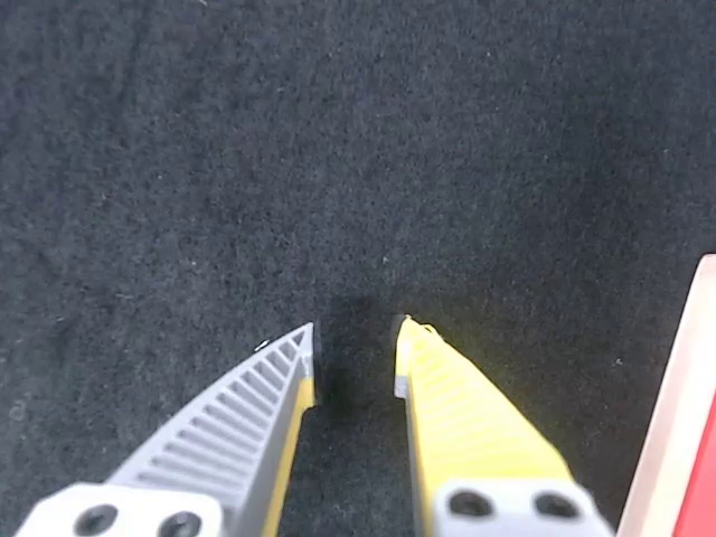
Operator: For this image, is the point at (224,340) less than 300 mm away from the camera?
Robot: Yes.
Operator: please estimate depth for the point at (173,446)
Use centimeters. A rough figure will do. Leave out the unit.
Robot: 9
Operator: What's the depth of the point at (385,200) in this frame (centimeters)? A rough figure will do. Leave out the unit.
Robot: 14
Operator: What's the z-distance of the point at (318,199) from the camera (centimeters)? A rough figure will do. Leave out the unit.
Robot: 14
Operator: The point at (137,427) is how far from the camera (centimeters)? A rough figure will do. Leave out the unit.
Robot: 14
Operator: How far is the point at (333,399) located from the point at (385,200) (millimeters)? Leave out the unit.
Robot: 57
